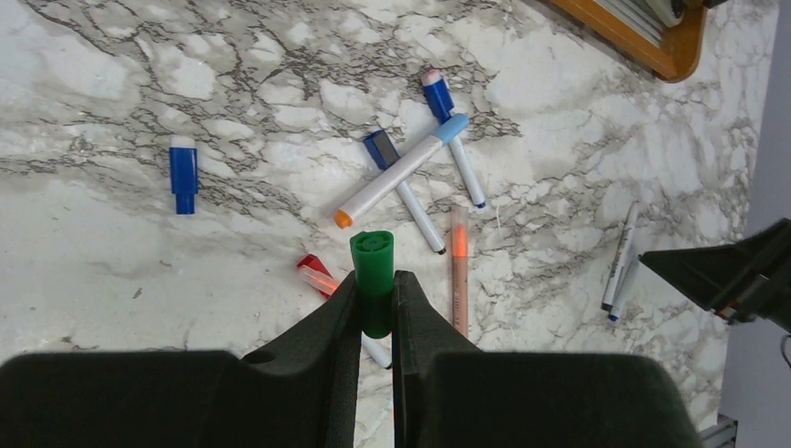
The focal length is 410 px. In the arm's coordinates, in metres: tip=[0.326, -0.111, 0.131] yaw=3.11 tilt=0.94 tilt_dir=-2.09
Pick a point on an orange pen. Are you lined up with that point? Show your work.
Orange pen: pixel (460, 249)
Going straight down, the gripper lands at: (281, 245)
Error right in the picture ≈ 0.137 m
Error up in the picture ≈ -0.011 m
Picture right, in the arm's axes = (cos(yaw), sin(yaw)) = (cos(3.11), sin(3.11)) = (-1.000, 0.032)
Picture up, in the arm's axes = (-sin(yaw), cos(yaw)) = (-0.032, -1.000)
Move = error right × picture right + error up × picture up = 0.137 × (-1.000, 0.032) + (-0.011) × (-0.032, -1.000) = (-0.137, 0.015) m
New position = tip + move = (0.326, -0.111) + (-0.137, 0.015) = (0.189, -0.096) m
Distance to move = √((-0.137)² + 0.015²) = 0.138 m
Lined up (within 0.02 m)? 0.138 ≥ 0.02, so no
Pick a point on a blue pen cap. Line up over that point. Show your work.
Blue pen cap: pixel (182, 145)
Going straight down, the gripper lands at: (281, 245)
Error right in the picture ≈ -0.052 m
Error up in the picture ≈ 0.057 m
Picture right, in the arm's axes = (cos(yaw), sin(yaw)) = (cos(3.11), sin(3.11)) = (-1.000, 0.032)
Picture up, in the arm's axes = (-sin(yaw), cos(yaw)) = (-0.032, -1.000)
Move = error right × picture right + error up × picture up = -0.052 × (-1.000, 0.032) + 0.057 × (-0.032, -1.000) = (0.050, -0.059) m
New position = tip + move = (0.326, -0.111) + (0.050, -0.059) = (0.376, -0.170) m
Distance to move = √(0.050² + (-0.059)²) = 0.077 m
Lined up before the move (within 0.02 m)? 0.077 ≥ 0.02, so no
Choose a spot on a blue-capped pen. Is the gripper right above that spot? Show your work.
Blue-capped pen: pixel (435, 86)
Going straight down, the gripper lands at: (281, 245)
Error right in the picture ≈ 0.105 m
Error up in the picture ≈ 0.107 m
Picture right, in the arm's axes = (cos(yaw), sin(yaw)) = (cos(3.11), sin(3.11)) = (-1.000, 0.032)
Picture up, in the arm's axes = (-sin(yaw), cos(yaw)) = (-0.032, -1.000)
Move = error right × picture right + error up × picture up = 0.105 × (-1.000, 0.032) + 0.107 × (-0.032, -1.000) = (-0.108, -0.104) m
New position = tip + move = (0.326, -0.111) + (-0.108, -0.104) = (0.218, -0.215) m
Distance to move = √((-0.108)² + (-0.104)²) = 0.150 m
Lined up (within 0.02 m)? 0.150 ≥ 0.02, so no
